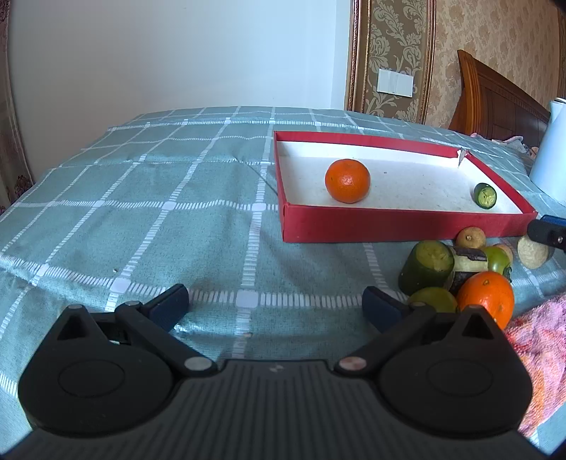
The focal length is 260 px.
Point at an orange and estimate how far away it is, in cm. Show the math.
Pixel: (347, 180)
Edges: (324, 177), (370, 185)
Apparent size = √((370 - 324)² + (185 - 177)²) = 47 px
Actual size ≈ 4.4 cm
Depth = focal length × actual size / apparent size = 260 × 4.4 / 47 = 24.3 cm
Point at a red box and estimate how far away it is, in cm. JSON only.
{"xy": [389, 221], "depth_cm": 18.7}
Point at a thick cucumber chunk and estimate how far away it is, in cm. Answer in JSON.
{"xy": [425, 267], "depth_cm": 13.9}
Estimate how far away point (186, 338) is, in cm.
12.9
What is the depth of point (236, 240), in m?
0.200
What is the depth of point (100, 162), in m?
0.332
